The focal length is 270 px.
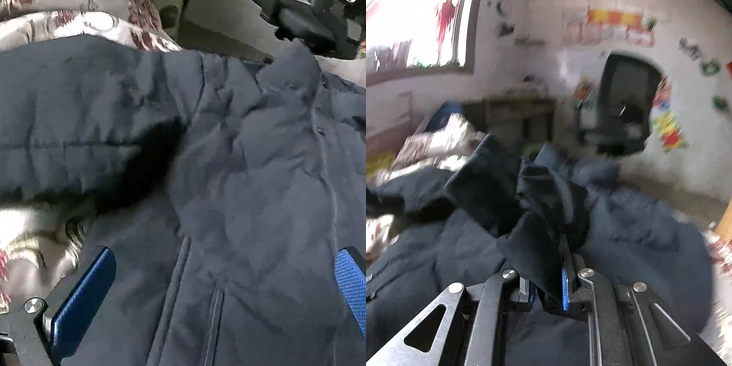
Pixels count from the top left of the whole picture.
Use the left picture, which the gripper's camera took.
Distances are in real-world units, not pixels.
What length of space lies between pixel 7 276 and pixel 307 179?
0.316 metres

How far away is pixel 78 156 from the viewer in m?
0.184

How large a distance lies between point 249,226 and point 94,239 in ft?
0.474

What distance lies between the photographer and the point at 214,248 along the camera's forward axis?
22.6 centimetres

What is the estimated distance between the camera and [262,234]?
246 millimetres

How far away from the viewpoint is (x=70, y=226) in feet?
0.627

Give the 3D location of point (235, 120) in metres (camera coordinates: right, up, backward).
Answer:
(0.066, 0.080, -0.327)

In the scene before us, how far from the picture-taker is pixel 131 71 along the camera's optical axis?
272 millimetres

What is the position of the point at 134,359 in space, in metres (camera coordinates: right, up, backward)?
(-0.035, -0.111, -0.141)

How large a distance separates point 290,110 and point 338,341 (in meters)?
0.310

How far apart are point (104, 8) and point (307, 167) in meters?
0.392

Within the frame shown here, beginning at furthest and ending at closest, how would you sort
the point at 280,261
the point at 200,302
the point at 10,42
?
1. the point at 10,42
2. the point at 280,261
3. the point at 200,302

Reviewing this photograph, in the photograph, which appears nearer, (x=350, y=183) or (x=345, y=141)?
(x=350, y=183)

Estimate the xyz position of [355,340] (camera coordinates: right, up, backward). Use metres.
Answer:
(0.168, -0.166, -0.193)

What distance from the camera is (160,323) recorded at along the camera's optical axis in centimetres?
16.3

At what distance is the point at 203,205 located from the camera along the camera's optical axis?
10.11 inches

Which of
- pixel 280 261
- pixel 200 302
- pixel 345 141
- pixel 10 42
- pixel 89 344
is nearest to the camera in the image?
pixel 89 344

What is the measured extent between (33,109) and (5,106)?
0.96 inches

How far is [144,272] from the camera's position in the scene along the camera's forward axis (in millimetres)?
188

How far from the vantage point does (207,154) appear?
0.940 feet

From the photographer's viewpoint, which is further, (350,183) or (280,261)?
(350,183)

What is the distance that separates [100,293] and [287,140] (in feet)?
0.990
